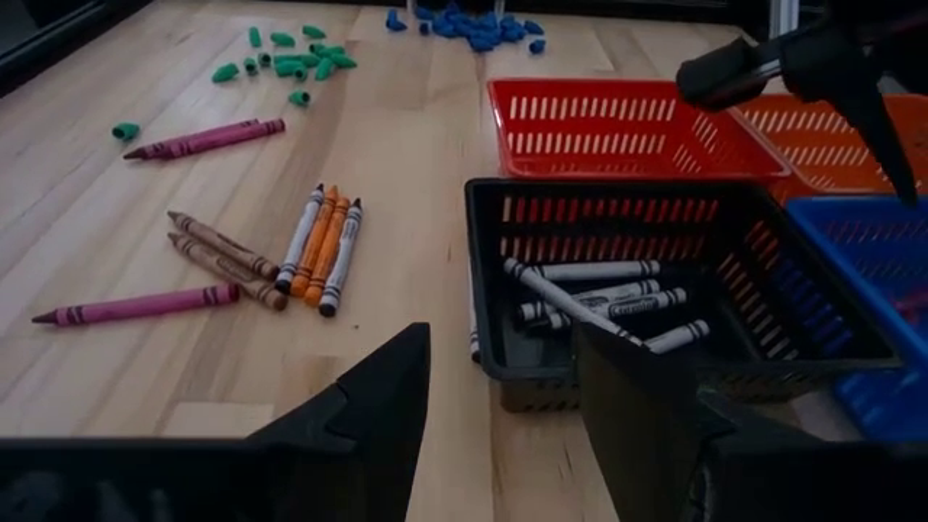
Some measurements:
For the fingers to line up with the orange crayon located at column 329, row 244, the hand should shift 0.09 metres to the left.
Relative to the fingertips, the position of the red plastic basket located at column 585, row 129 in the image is higher.
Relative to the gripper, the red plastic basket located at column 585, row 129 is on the right.
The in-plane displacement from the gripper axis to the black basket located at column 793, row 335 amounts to 0.14 metres to the right and 0.05 metres down.
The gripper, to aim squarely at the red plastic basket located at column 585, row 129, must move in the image up.
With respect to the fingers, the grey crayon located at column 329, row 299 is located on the left.
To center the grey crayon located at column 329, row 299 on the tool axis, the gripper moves 0.08 metres to the left and 0.04 metres down.
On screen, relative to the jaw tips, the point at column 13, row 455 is lower.
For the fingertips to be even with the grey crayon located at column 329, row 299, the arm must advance 0.12 metres.
